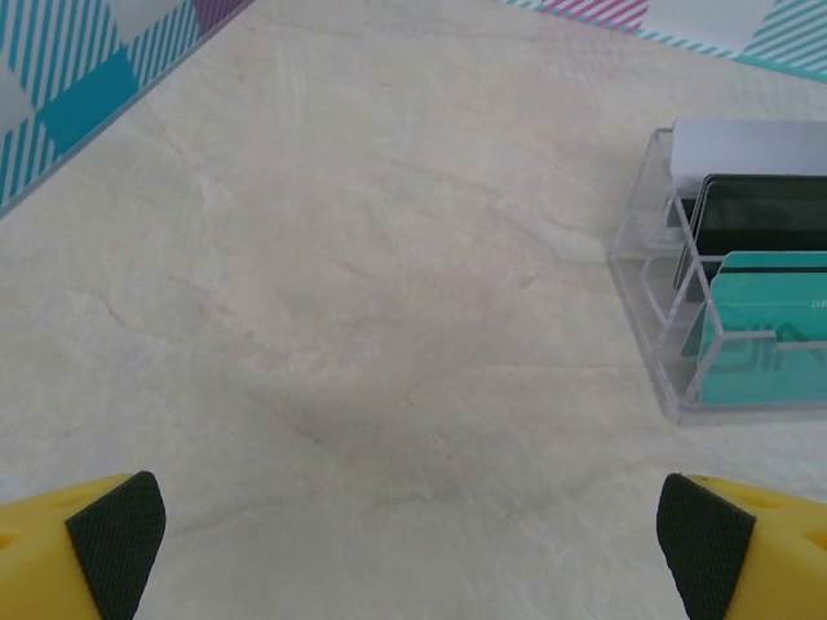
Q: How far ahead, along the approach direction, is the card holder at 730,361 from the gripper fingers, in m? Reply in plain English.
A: I'd say 0.105 m.
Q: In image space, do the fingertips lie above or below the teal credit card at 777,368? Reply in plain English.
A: The fingertips appear below the teal credit card at 777,368 in the image.
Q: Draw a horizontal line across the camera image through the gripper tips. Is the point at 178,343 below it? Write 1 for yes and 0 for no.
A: 0.
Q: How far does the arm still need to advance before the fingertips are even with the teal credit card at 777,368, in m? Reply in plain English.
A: 0.108 m in the pointing direction.
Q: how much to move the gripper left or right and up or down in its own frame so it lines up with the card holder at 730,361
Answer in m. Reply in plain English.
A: Shift 0.130 m to the right and 0.035 m down.
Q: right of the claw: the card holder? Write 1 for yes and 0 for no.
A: 1
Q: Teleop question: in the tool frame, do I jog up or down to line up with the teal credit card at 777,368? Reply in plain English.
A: Move the gripper down.
